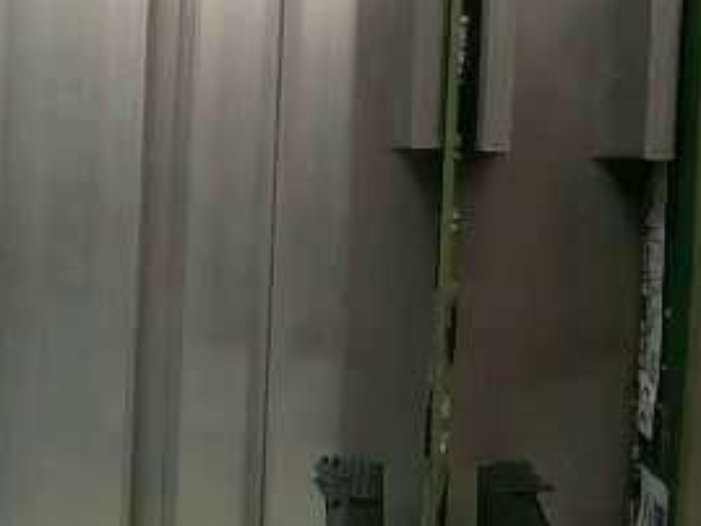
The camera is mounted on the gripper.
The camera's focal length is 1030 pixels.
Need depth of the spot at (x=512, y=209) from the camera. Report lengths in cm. Approximately 17.9 cm.
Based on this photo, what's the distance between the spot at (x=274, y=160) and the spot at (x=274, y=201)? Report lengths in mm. They're about 8 mm apart.
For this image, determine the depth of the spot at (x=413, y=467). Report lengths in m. Close to 0.185 m.
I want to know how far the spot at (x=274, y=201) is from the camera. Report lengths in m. Around 0.186 m.
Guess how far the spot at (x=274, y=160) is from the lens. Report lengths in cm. That's 18.5 cm.
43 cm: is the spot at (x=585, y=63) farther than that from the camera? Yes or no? No
